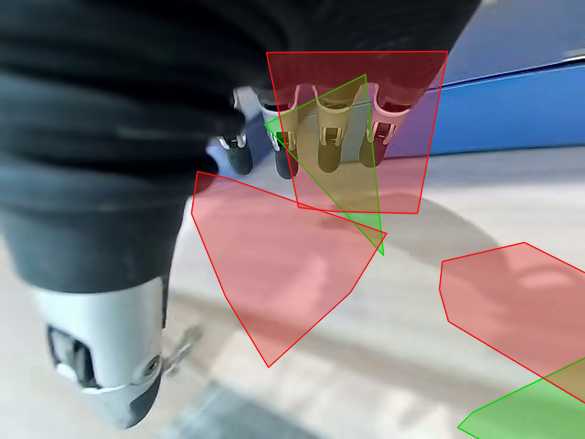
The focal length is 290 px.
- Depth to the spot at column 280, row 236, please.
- About 24.6 cm from the camera.
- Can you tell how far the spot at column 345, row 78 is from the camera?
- The spot at column 345, row 78 sits about 7.7 cm away.
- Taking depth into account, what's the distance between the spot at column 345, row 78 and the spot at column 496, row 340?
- About 13.6 cm.
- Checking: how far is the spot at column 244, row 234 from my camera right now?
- Depth: 26.9 cm.
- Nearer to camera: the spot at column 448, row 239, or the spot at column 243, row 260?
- The spot at column 448, row 239, I think.
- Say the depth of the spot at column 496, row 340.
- It's roughly 13.3 cm from the lens.
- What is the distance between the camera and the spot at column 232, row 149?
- Roughly 16.9 cm from the viewpoint.
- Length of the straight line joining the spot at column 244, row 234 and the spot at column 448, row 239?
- Approximately 16.4 cm.
